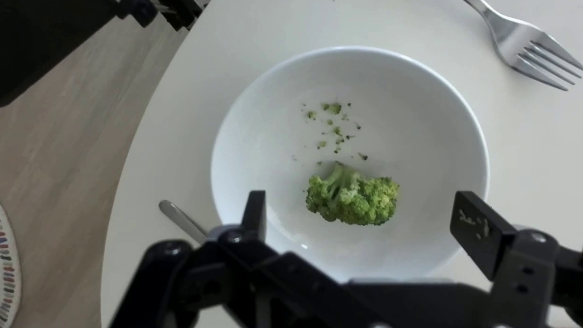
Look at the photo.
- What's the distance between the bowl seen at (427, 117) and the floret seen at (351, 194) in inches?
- ~3.0 inches
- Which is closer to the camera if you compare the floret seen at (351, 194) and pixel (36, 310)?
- The floret seen at (351, 194)
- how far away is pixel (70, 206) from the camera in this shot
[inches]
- ~50.0 inches
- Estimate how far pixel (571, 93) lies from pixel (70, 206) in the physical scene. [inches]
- ~57.1 inches
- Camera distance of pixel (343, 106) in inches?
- ~10.2 inches
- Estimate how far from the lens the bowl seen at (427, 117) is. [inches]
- ~9.3 inches
